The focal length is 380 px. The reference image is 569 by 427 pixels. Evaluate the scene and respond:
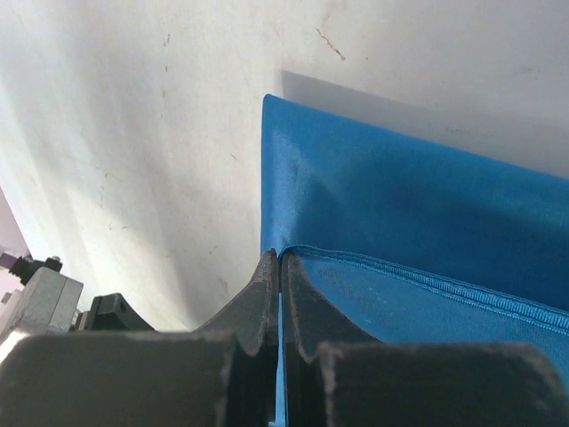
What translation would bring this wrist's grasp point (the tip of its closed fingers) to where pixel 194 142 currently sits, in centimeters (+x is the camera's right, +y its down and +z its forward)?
(-4.8, -5.6, 6.2)

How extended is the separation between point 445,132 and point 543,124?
2.7cm

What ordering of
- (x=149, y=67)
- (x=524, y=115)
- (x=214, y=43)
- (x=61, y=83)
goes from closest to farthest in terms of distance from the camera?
(x=524, y=115) < (x=214, y=43) < (x=149, y=67) < (x=61, y=83)

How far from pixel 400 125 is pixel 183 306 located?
25.1 centimetres

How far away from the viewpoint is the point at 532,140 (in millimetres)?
108

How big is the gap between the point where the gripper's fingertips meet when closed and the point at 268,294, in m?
0.053

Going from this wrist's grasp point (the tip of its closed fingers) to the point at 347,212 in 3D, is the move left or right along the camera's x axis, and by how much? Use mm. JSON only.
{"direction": "right", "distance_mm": 26}

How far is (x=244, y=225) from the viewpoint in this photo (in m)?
0.215

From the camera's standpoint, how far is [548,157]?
107mm

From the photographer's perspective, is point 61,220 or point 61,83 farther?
point 61,220

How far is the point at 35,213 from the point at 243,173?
0.442 metres

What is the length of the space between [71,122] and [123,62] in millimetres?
114

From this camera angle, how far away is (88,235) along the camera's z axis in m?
0.401

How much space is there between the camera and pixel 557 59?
0.317 feet

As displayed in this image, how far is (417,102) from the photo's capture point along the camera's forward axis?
0.124 metres

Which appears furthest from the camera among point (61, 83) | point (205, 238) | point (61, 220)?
point (61, 220)

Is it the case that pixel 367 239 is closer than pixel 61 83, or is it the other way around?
pixel 367 239

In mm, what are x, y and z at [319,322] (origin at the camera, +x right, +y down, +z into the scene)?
(7, 23, 80)

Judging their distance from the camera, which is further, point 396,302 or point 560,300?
point 396,302

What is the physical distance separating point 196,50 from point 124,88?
7.9 cm

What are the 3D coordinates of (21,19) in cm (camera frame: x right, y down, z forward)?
(-19.7, -14.6, 28.5)

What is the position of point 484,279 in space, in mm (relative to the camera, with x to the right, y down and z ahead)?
(67, 22, 128)

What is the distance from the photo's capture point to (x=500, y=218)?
118 mm

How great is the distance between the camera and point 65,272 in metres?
0.544

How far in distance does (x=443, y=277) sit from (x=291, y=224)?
66 mm

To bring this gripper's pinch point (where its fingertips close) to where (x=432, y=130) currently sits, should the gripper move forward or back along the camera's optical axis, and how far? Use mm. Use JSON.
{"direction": "back", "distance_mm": 24}

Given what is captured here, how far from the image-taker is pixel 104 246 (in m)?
0.385
